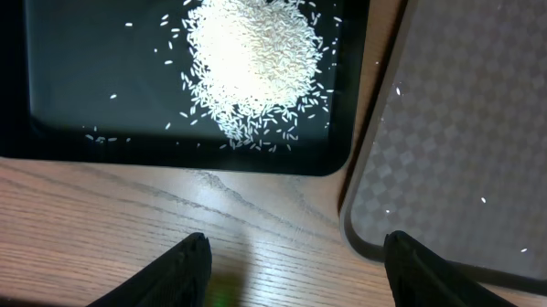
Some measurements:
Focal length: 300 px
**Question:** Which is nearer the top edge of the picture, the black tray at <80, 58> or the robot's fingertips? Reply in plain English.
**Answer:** The black tray at <80, 58> is closer to the top edge than the robot's fingertips.

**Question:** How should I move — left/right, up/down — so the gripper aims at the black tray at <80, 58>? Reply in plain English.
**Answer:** Shift 17.3 centimetres to the left and 2.9 centimetres up.

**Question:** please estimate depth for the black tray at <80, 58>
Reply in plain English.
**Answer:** It's roughly 23.7 centimetres from the lens.

